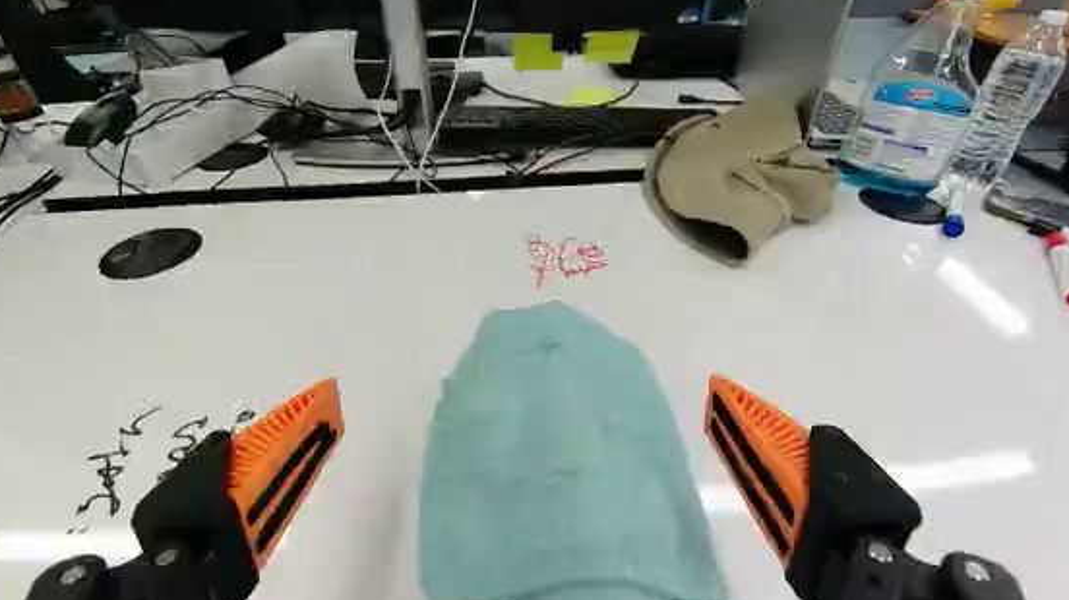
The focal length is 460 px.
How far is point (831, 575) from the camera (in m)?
0.108
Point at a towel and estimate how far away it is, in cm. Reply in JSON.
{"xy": [558, 475], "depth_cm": 21.6}
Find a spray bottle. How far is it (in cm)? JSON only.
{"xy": [926, 78], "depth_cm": 48.7}
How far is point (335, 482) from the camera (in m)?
0.271
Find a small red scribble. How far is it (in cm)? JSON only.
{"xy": [566, 260], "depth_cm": 45.2}
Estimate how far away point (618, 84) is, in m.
0.882
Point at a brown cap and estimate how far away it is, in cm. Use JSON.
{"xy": [744, 175], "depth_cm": 51.9}
